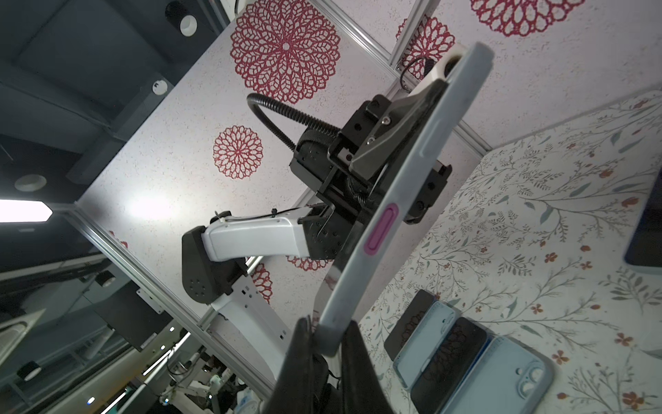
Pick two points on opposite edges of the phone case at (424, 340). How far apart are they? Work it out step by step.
Physical span ~ 15.1 cm
Edges: (399, 378), (448, 306)
Span in the image = sqrt((448 - 399)**2 + (378 - 306)**2) = 87 px
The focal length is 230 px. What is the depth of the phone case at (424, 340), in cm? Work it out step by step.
Distance = focal length * physical span / span in the image = 230 * 15.1 / 87 = 39.9 cm
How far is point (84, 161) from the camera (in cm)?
224.7
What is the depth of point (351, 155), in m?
0.21
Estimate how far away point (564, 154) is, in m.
0.45
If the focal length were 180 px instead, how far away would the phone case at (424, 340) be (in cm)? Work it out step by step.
Distance = focal length * physical span / span in the image = 180 * 15.1 / 87 = 31.2 cm
